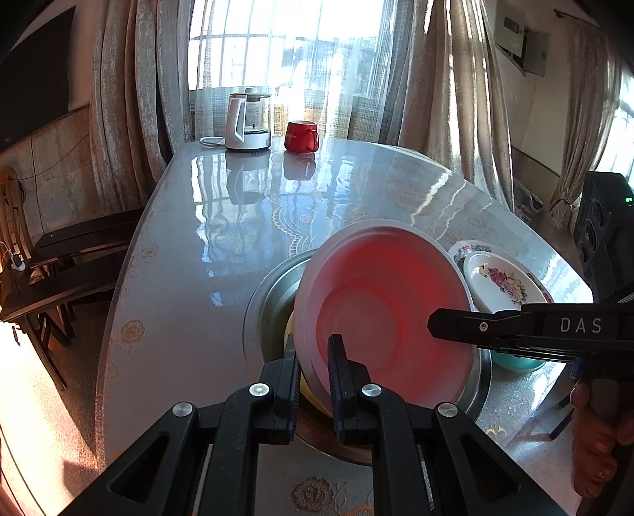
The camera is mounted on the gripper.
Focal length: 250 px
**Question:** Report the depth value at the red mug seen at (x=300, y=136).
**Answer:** 61.0 cm

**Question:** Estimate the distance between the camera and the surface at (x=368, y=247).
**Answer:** 15.2 cm

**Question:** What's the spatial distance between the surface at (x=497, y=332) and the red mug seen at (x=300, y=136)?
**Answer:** 63.9 cm

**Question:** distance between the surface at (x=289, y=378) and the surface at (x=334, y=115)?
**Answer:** 124.9 cm

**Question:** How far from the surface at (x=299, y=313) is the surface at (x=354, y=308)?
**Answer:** 6.2 cm

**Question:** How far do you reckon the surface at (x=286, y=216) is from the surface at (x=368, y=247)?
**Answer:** 22.6 cm

